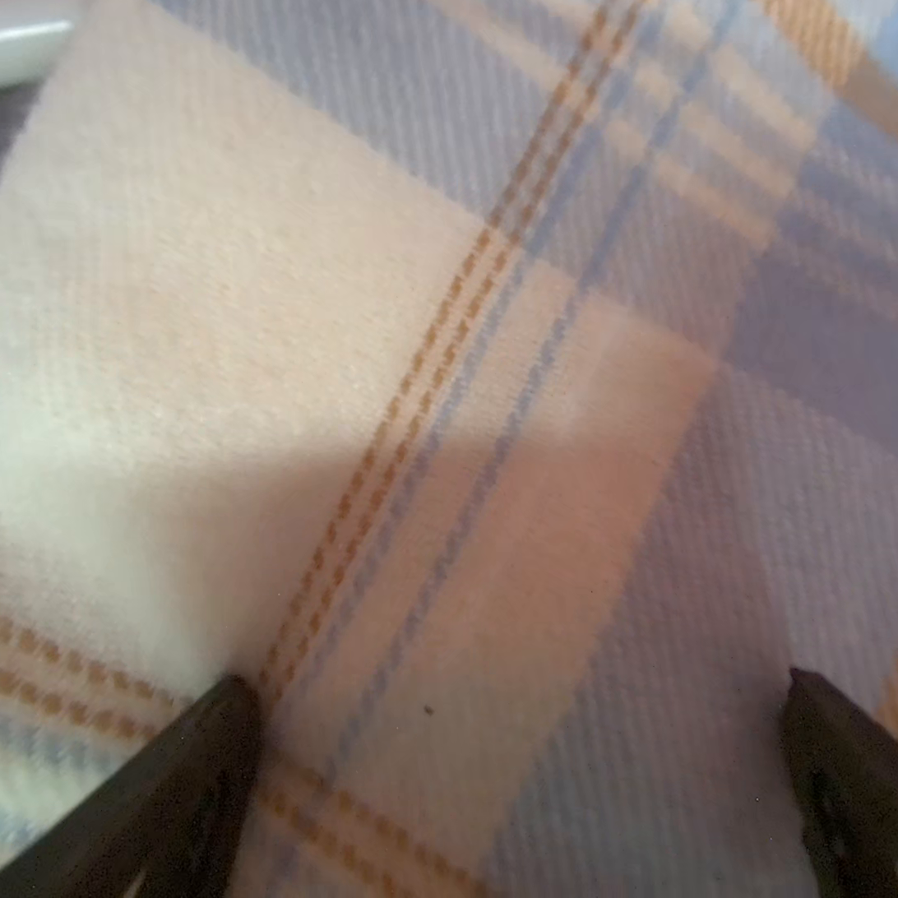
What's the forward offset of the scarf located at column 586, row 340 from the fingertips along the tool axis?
3.0 cm from the fingertips.

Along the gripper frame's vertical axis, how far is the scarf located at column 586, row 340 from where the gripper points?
Shift 5.2 cm up.

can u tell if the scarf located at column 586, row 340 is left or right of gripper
Right.

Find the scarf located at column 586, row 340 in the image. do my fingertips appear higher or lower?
The fingertips are lower in the image.

